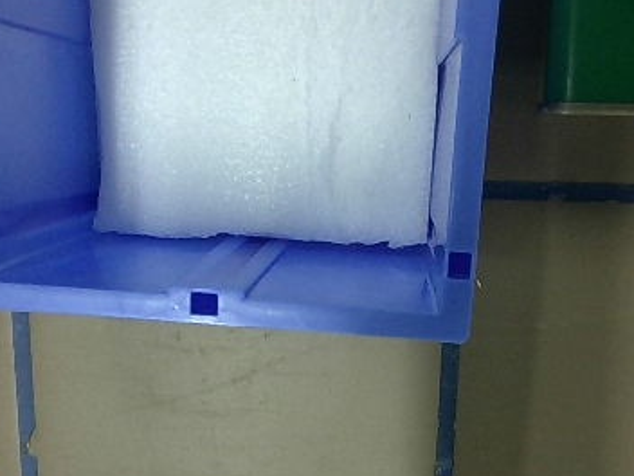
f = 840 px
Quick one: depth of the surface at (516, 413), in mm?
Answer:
472mm.
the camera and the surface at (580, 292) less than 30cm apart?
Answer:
Nope.
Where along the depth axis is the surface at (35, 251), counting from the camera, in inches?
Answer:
The depth is 15.2in.
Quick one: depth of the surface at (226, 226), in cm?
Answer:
Maybe 42.5cm.
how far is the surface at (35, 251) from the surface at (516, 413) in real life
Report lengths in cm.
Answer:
Looks like 27.2cm.
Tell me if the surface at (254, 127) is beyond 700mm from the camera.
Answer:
Nope.
